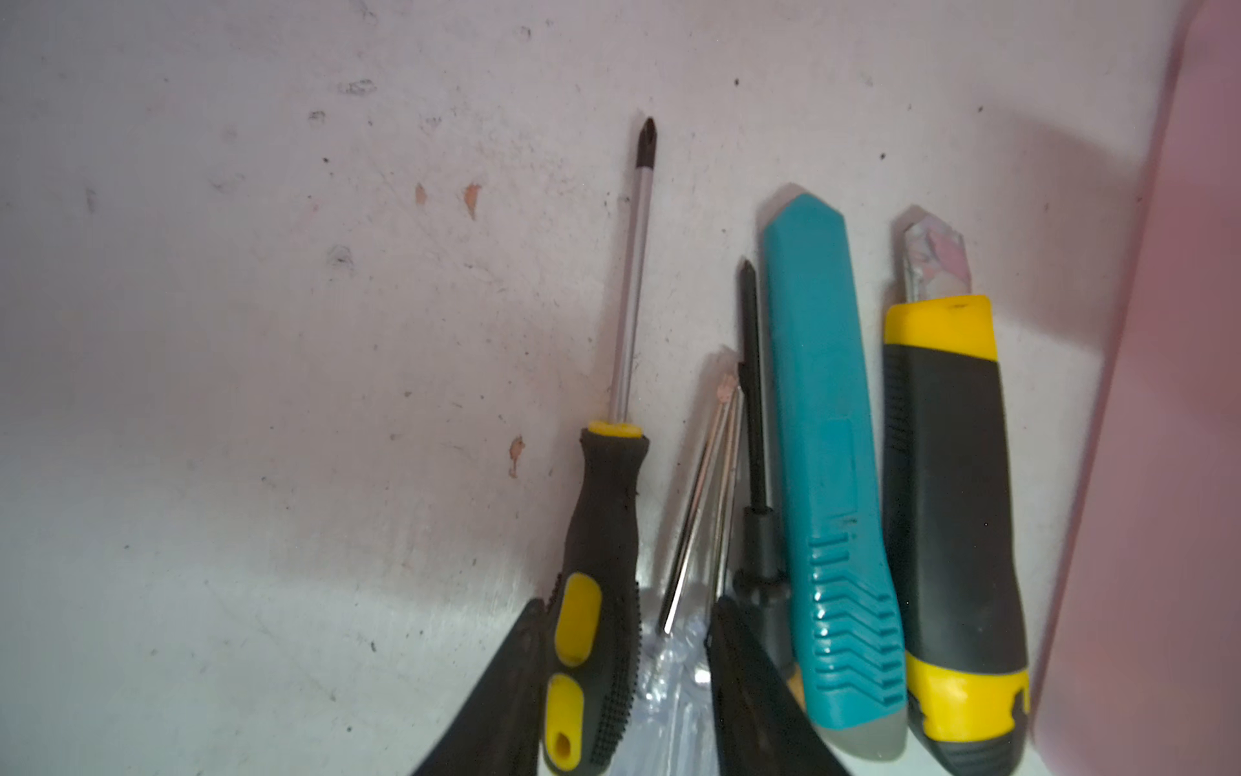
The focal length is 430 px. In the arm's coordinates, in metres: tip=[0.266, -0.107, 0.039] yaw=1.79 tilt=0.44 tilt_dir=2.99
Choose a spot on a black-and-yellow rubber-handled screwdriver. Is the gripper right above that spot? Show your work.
Black-and-yellow rubber-handled screwdriver: pixel (605, 537)
Where the gripper would land: (612, 598)
Error right in the image: about -0.001 m
Error up in the image: about 0.013 m
Image right, in the arm's axes = (cos(yaw), sin(yaw)) = (cos(1.79), sin(1.79)) = (-0.217, 0.976)
Image up, in the arm's axes = (-sin(yaw), cos(yaw)) = (-0.976, -0.217)
Move = error right * image right + error up * image up = -0.001 * (-0.217, 0.976) + 0.013 * (-0.976, -0.217) = (-0.012, -0.004) m
Goal = tip + move = (0.266, -0.107) + (-0.012, -0.004) = (0.254, -0.111) m
Distance to move = sqrt((-0.012)^2 + (-0.004)^2) = 0.013 m
Lined up (within 0.02 m)? 0.013 < 0.02, so yes
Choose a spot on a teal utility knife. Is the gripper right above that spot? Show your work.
Teal utility knife: pixel (826, 437)
Where the gripper would land: (612, 598)
Error right in the image: about 0.061 m
Error up in the image: about 0.035 m
Image right, in the arm's axes = (cos(yaw), sin(yaw)) = (cos(1.79), sin(1.79)) = (-0.217, 0.976)
Image up, in the arm's axes = (-sin(yaw), cos(yaw)) = (-0.976, -0.217)
Move = error right * image right + error up * image up = 0.061 * (-0.217, 0.976) + 0.035 * (-0.976, -0.217) = (-0.047, 0.052) m
Goal = tip + move = (0.266, -0.107) + (-0.047, 0.052) = (0.219, -0.055) m
Distance to move = sqrt((-0.047)^2 + 0.052^2) = 0.070 m
Lined up (within 0.02 m)? 0.070 >= 0.02, so no
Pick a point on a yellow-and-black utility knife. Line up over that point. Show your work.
Yellow-and-black utility knife: pixel (947, 471)
Where the gripper would land: (612, 598)
Error right in the image: about 0.098 m
Error up in the image: about 0.024 m
Image right, in the arm's axes = (cos(yaw), sin(yaw)) = (cos(1.79), sin(1.79)) = (-0.217, 0.976)
Image up, in the arm's axes = (-sin(yaw), cos(yaw)) = (-0.976, -0.217)
Move = error right * image right + error up * image up = 0.098 * (-0.217, 0.976) + 0.024 * (-0.976, -0.217) = (-0.045, 0.090) m
Goal = tip + move = (0.266, -0.107) + (-0.045, 0.090) = (0.221, -0.017) m
Distance to move = sqrt((-0.045)^2 + 0.090^2) = 0.101 m
Lined up before the move (within 0.02 m)? 0.101 >= 0.02, so no
